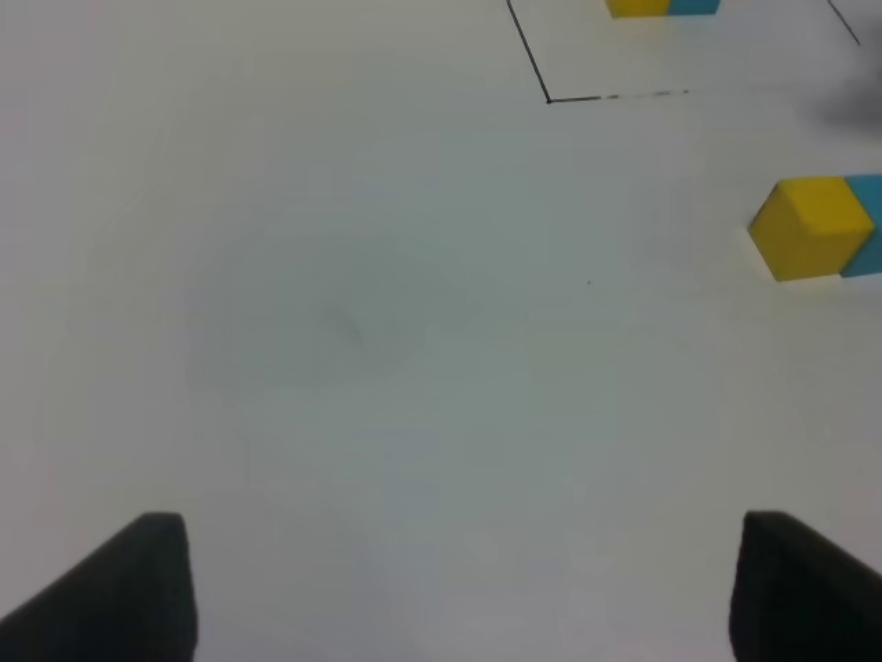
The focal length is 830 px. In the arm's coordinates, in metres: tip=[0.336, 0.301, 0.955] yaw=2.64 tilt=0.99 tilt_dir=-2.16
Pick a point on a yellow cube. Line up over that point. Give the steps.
Yellow cube: pixel (811, 228)
Spot straight below the gripper: below the image
Offset right in the image ≈ 0.211 m
Offset up in the image ≈ 0.240 m
Image right, in the arm's axes = (cos(yaw), sin(yaw)) = (cos(2.64), sin(2.64)) = (-0.877, 0.481)
Image up, in the arm's axes = (-sin(yaw), cos(yaw)) = (-0.481, -0.877)
Move = offset right × image right + offset up × image up = 0.211 × (-0.877, 0.481) + 0.240 × (-0.481, -0.877) = (-0.300, -0.109) m
New position = tip + move = (0.336, 0.301) + (-0.300, -0.109) = (0.036, 0.192) m
Length of the move = √((-0.300)² + (-0.109)²) = 0.319 m
Lined up before moving (within 0.02 m)? 0.319 ≥ 0.02, so no
